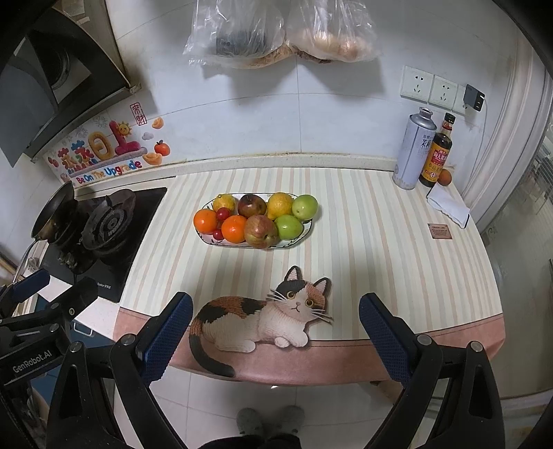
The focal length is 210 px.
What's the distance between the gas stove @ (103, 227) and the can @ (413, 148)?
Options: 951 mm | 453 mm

951 mm

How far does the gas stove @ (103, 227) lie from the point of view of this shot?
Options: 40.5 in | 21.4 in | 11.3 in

21.4 in

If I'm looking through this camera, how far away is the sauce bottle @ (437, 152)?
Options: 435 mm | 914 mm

435 mm

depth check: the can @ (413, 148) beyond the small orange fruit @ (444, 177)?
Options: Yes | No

No

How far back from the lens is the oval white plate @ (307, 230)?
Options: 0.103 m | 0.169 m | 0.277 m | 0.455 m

0.455 m

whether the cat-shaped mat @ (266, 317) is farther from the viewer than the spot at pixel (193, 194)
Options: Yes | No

No

